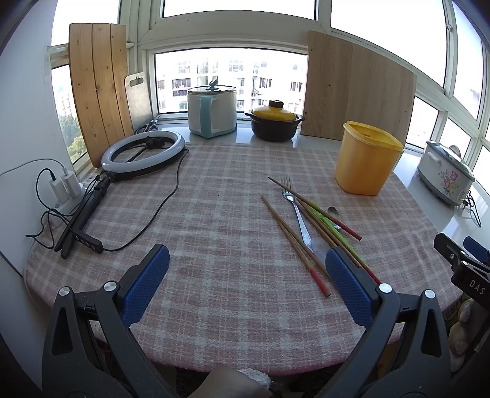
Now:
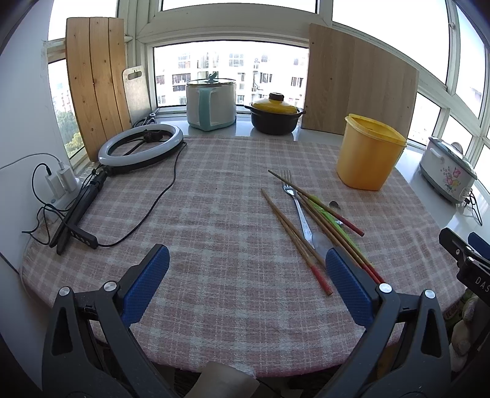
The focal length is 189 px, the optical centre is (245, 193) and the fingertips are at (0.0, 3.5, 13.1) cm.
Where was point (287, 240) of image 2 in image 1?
[286, 245]
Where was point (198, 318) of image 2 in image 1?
[203, 320]
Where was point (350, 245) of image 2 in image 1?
[348, 248]
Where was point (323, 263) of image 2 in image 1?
[322, 266]
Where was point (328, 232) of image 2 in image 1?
[326, 236]
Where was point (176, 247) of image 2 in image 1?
[180, 252]
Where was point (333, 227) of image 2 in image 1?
[331, 231]
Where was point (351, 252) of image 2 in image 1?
[349, 255]
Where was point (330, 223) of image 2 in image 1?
[329, 227]
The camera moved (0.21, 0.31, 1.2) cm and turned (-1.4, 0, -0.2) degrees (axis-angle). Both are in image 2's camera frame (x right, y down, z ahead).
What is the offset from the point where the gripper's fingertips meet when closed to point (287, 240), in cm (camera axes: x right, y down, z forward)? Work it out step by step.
Same point in image 1: (286, 245)
Lens distortion: small
Corrected for the turn = (286, 245) rotated by (1.4, 0, 0.2) degrees = (286, 240)
Parallax in x = 286 - 287 = -1 px, too small to triangulate
Depth by eye: about 27.0 cm
Right of the camera: about 6.2 cm
Down from the camera: about 7.0 cm
From the fingertips = (right, down, depth) - fingertips = (6.2, 7.0, 27.0) - (0.0, 3.5, 13.1) = (6.2, 3.5, 13.9) cm
Would the fingertips close on that exact spot? no
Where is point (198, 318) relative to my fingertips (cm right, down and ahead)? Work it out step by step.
Same point in image 1: (203, 320)
Lens distortion: too large to triangulate
Depth by eye: about 17.5 cm
Right of the camera: about -5.3 cm
Down from the camera: about 14.2 cm
From the fingertips = (right, down, depth) - fingertips = (-5.3, 14.2, 17.5) - (0.0, 3.5, 13.1) = (-5.3, 10.7, 4.4) cm
Would the fingertips close on that exact spot? no
